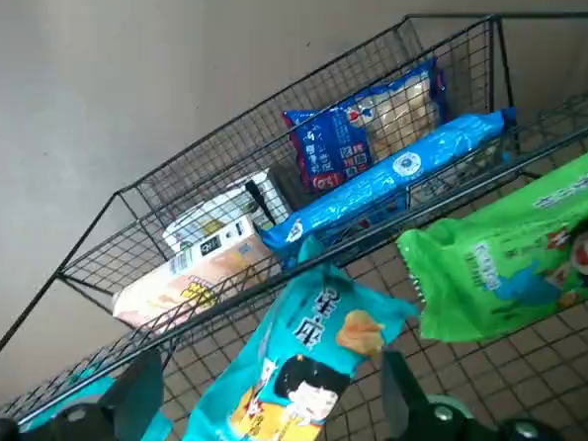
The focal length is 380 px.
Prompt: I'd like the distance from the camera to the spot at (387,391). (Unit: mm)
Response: around 124 millimeters

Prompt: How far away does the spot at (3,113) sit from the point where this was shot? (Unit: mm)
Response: around 511 millimeters

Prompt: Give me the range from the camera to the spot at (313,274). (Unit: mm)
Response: around 147 millimeters

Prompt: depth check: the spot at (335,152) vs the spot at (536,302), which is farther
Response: the spot at (335,152)

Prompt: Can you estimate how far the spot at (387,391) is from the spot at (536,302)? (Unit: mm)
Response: around 68 millimeters

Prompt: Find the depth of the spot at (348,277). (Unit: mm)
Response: around 154 millimeters

